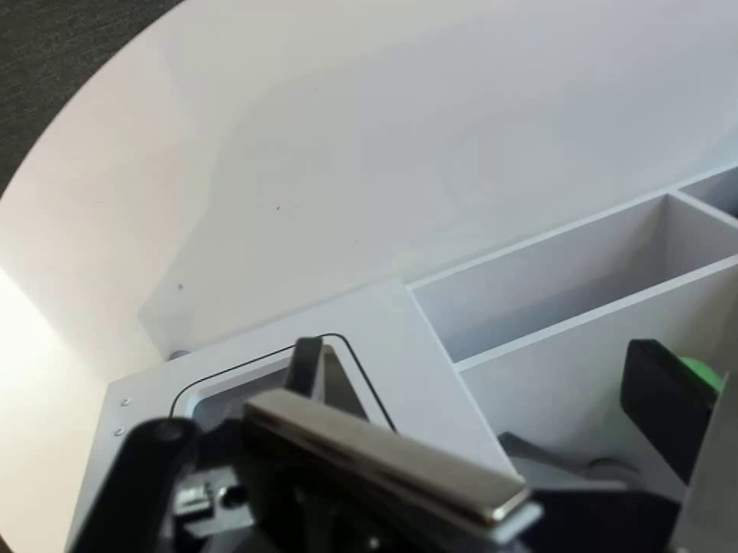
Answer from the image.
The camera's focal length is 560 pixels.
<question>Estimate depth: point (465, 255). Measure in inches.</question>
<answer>21.9 inches from the camera.</answer>
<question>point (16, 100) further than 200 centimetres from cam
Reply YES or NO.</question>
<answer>NO</answer>
